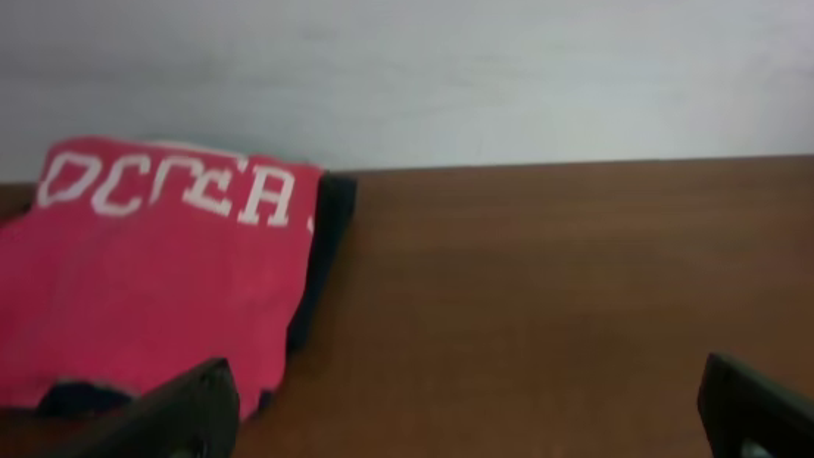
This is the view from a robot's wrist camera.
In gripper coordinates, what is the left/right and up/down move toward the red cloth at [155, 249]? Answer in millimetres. Left: 213 millimetres / down: 92 millimetres
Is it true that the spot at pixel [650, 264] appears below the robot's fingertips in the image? No
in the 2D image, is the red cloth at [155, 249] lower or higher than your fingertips Higher
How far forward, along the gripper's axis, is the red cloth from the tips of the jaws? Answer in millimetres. 204 millimetres
